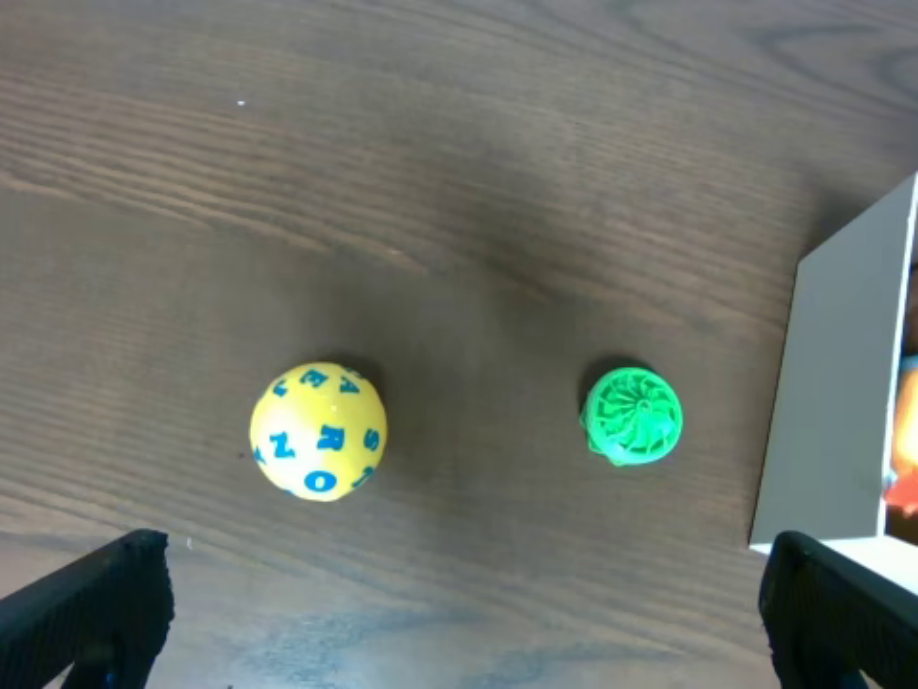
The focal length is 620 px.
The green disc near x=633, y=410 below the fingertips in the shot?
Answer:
No.
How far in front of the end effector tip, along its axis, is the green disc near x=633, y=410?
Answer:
8 inches ahead.
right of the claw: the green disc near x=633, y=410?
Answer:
yes
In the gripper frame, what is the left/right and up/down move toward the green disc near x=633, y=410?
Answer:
Move the gripper 4 inches right and 4 inches down.
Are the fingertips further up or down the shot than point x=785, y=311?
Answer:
The fingertips are further down in the shot.
